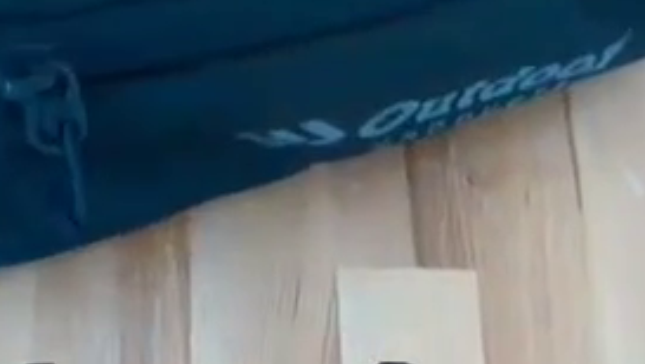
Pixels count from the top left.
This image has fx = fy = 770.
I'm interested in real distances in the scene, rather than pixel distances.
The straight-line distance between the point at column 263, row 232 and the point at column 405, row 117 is 54 millimeters.
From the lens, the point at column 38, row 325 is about 202 millimeters away.
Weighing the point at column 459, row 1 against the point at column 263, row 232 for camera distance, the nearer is the point at column 459, row 1.
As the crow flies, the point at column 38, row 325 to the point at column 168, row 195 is 54 millimeters.
